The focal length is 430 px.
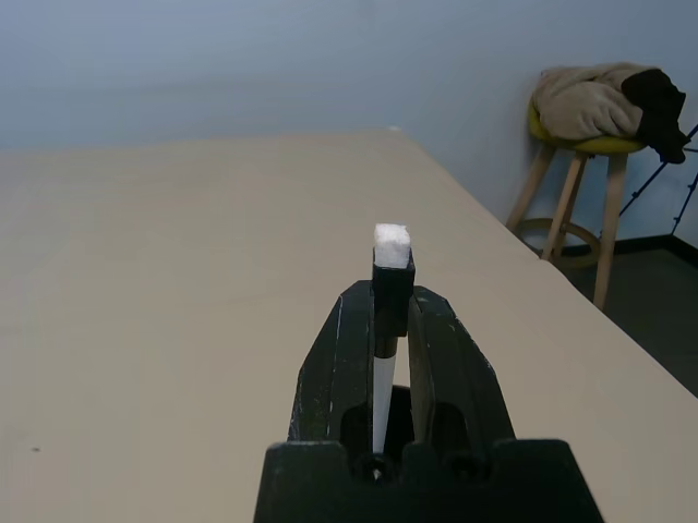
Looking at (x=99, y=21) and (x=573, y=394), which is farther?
(x=99, y=21)

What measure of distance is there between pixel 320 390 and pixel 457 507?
0.04 meters

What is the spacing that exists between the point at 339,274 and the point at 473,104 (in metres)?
1.11

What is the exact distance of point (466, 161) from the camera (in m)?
1.48

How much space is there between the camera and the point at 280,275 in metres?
0.48

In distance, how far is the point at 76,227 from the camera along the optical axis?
584 mm

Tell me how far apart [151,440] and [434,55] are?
1.27 meters

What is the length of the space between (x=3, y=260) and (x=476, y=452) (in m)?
0.63

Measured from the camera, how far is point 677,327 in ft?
5.12

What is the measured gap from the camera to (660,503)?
26.8 cm

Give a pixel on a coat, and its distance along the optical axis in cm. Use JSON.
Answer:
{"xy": [599, 102], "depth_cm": 113.2}

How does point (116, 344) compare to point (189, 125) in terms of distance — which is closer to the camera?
point (116, 344)

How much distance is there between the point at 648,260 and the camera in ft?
6.33

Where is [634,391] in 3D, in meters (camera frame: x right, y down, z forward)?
(0.231, 0.107, 0.342)

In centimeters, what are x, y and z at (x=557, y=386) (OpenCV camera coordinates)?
(17.1, 10.4, 34.8)

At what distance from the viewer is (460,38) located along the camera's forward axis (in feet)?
4.09

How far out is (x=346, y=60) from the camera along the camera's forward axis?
121.5 centimetres
